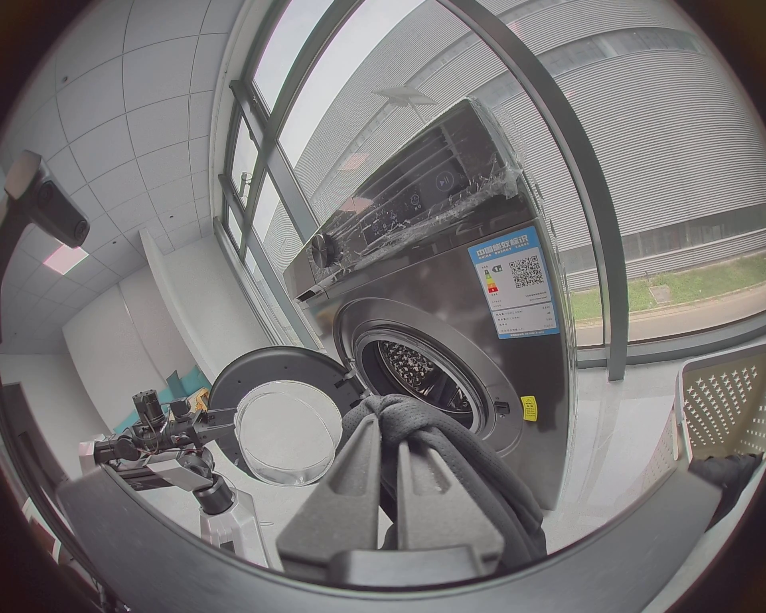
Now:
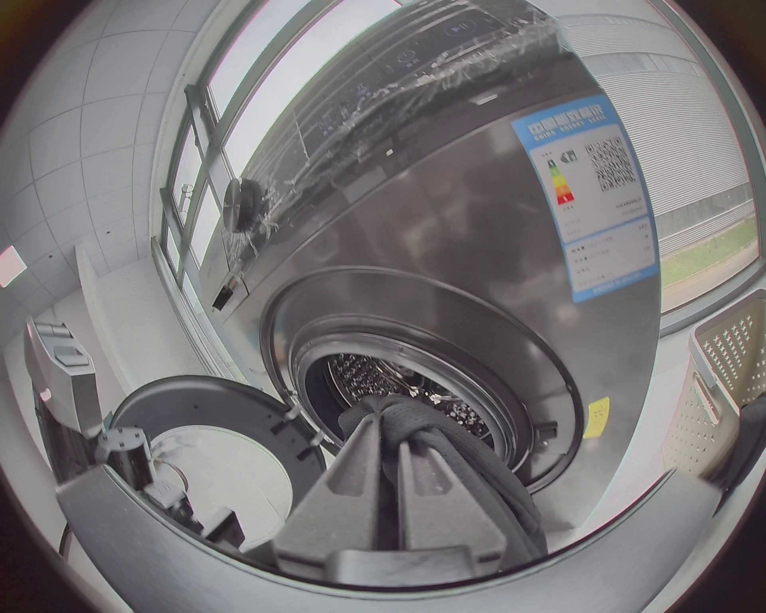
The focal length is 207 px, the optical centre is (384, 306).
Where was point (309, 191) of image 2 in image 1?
[369, 260]
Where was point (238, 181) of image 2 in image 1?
[320, 235]
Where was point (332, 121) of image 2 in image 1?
[379, 228]
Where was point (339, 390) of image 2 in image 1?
[384, 362]
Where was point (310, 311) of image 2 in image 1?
[368, 314]
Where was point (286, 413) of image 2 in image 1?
[346, 374]
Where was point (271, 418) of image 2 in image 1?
[335, 377]
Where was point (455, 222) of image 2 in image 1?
[439, 292]
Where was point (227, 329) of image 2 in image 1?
[306, 313]
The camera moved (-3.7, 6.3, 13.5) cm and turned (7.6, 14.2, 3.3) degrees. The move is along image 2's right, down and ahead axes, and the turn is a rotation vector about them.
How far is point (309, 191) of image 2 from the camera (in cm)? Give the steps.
Match in image 1: (369, 260)
Lens distortion: too large to triangulate
Depth by eye ≈ 13.6 cm
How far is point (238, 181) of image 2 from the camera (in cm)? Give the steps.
Match in image 1: (320, 235)
Lens distortion: too large to triangulate
Depth by eye ≈ 16.4 cm
